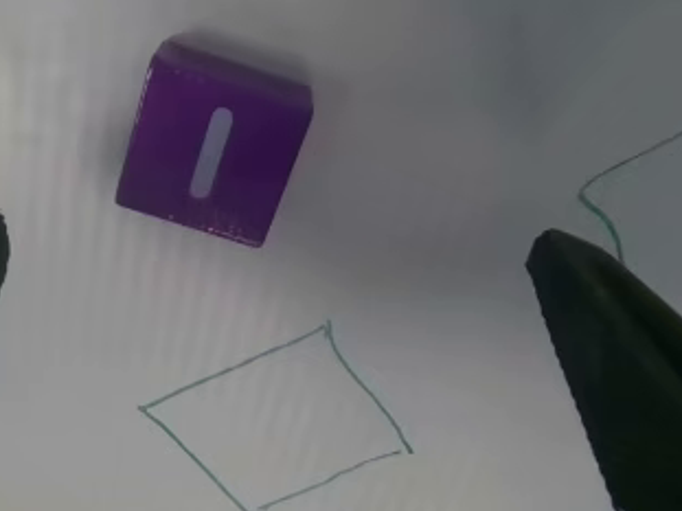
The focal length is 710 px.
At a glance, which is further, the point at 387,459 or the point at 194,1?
the point at 387,459

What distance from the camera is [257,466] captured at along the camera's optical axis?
0.601 ft

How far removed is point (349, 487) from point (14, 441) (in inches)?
3.53

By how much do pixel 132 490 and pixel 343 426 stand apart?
0.200ft

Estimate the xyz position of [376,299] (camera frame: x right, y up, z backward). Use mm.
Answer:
(7, -10, -162)

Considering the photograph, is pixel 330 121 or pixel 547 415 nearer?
pixel 330 121

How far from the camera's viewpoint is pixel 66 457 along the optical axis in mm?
179

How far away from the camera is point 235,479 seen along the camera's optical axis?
185mm

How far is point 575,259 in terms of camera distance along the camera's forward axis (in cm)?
12.2

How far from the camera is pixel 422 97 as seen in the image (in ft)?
0.466

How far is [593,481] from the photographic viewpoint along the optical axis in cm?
19.1

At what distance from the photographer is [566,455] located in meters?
0.186

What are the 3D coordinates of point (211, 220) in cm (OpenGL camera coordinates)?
(-2.5, 0.7, -13.3)

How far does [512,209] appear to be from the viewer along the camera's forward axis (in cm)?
15.4

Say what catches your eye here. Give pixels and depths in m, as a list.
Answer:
- empty green square [279, 419]: 0.176 m

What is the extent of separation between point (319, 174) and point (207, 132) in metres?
0.030

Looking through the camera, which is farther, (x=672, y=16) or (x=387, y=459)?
(x=387, y=459)

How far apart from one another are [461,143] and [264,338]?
0.200ft
